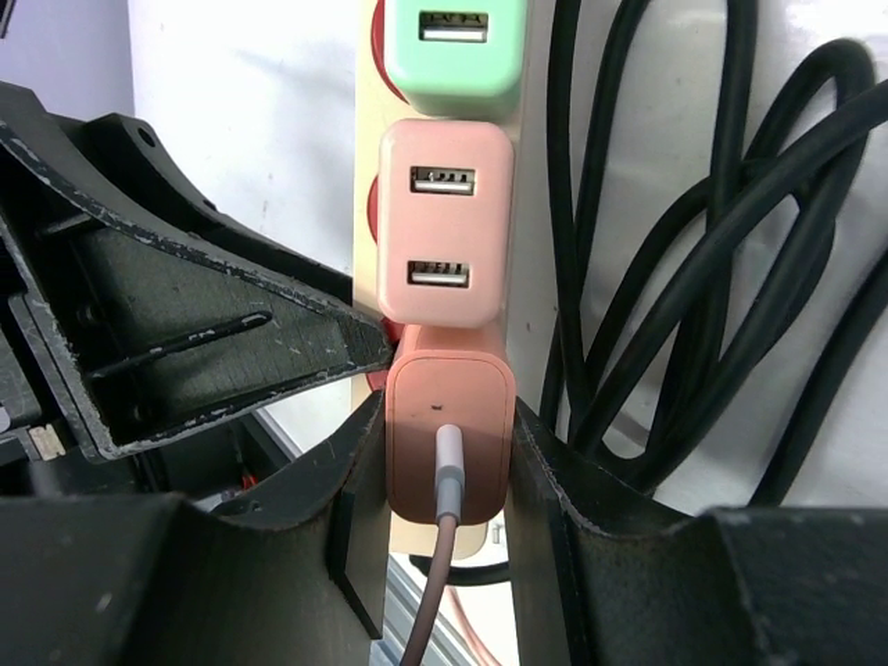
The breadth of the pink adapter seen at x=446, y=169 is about 2.5 cm.
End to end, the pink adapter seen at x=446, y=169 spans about 4.0 cm.
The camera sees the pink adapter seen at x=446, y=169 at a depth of 10.5 cm.
